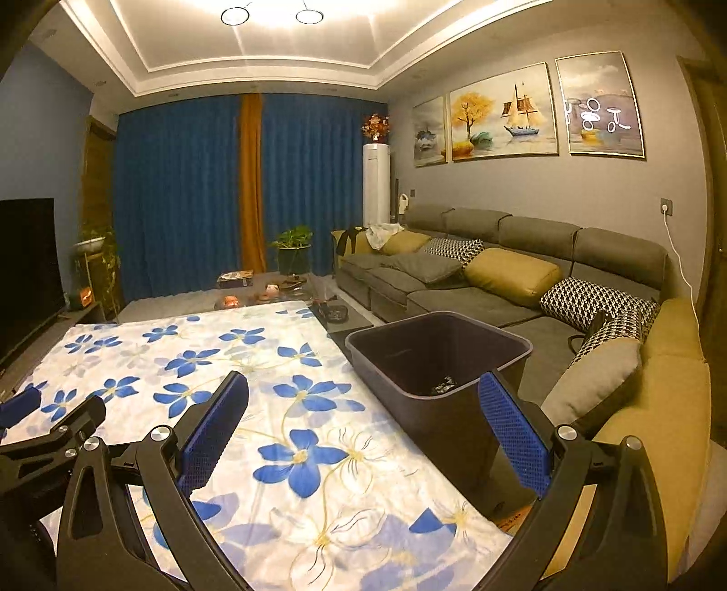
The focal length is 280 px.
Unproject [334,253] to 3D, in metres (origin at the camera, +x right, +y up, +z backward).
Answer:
(-0.298, 0.507, -3.179)

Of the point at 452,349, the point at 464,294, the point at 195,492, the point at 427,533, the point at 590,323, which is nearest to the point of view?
the point at 427,533

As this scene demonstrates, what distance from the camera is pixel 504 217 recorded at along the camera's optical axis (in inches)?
77.31

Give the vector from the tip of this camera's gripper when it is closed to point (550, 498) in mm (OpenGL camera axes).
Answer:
(43, -10, 88)

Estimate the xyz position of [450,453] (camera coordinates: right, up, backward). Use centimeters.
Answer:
(11.5, -19.9, -30.7)

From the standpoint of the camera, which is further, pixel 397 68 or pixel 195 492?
pixel 397 68

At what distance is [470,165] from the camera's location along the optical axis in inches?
92.01

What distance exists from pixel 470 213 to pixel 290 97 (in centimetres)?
270.8

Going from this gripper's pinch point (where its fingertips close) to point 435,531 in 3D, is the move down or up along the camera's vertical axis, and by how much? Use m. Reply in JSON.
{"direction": "down", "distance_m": 0.178}

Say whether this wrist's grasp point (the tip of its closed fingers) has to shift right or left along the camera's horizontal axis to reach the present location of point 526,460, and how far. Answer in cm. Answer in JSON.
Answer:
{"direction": "right", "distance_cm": 5.1}

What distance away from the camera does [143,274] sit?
2725 mm

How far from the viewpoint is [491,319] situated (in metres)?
1.33

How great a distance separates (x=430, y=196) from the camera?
3.00 metres

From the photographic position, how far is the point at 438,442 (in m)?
0.29

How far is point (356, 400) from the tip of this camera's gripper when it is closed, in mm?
282

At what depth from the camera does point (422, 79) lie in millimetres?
2492

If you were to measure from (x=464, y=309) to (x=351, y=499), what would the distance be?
4.530 feet

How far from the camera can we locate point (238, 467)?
0.26 m

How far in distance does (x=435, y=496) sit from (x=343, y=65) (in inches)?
146.43

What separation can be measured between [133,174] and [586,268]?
14.696ft

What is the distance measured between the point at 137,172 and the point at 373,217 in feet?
10.30

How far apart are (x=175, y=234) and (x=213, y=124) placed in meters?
1.44

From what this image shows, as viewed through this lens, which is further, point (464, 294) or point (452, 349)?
point (464, 294)

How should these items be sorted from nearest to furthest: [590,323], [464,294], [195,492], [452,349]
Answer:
[195,492], [452,349], [590,323], [464,294]

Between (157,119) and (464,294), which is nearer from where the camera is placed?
(464,294)

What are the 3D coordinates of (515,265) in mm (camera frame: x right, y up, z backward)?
(986, 205, -1596)

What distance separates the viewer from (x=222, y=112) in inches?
102.64
